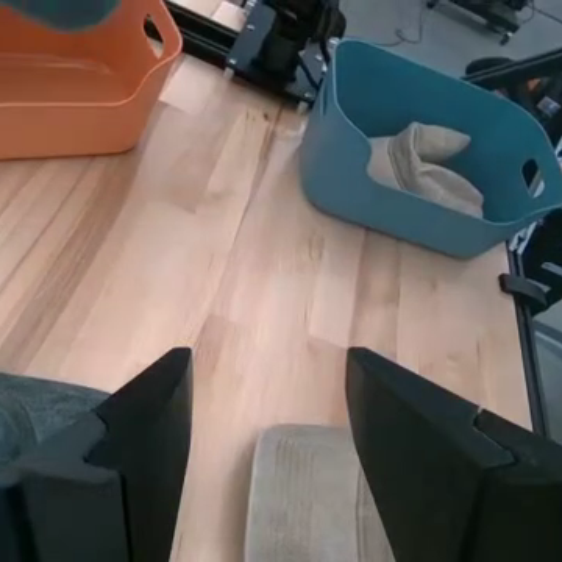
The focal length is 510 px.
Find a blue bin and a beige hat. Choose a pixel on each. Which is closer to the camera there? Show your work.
Blue bin: at (383, 92), depth ≈ 60.3 cm
Beige hat: at (313, 522), depth ≈ 32.9 cm
Depths: 32.9 < 60.3
Answer: beige hat
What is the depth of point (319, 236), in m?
0.55
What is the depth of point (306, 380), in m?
0.44
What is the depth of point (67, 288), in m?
0.42
